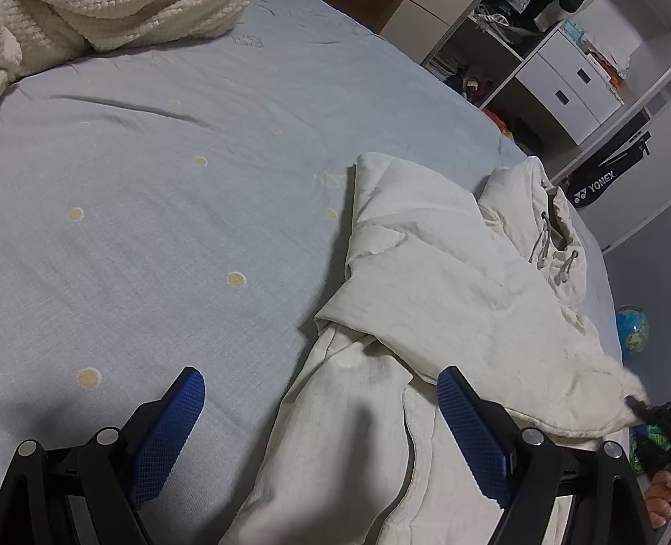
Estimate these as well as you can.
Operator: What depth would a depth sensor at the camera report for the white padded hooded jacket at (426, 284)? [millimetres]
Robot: 202 mm from the camera.
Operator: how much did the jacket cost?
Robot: can't tell from the photo
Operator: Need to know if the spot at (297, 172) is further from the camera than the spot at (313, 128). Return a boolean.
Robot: false
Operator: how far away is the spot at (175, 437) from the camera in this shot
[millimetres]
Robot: 80 mm or so.
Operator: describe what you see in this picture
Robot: a cream hooded jacket lies partly folded on a grey-blue bed sheet with small yellow dots, with black and blue gripper fingers in front, a chunky cream blanket at the top left, and white drawers and a black yonex bag in the background.
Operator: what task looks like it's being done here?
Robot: it looks like a jacket is being folded on a bed by grippers.
